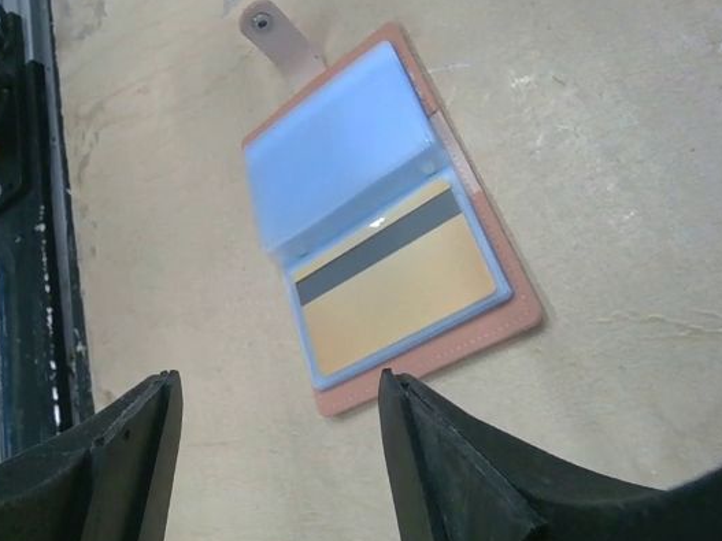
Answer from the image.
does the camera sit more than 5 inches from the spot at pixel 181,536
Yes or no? Yes
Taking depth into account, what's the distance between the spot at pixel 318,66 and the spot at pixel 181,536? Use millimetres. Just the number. 257
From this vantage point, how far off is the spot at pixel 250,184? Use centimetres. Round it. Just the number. 31
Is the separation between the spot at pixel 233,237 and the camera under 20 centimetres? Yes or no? No
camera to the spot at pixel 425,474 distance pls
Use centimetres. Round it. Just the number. 11
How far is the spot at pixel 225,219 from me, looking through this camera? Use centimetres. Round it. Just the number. 33
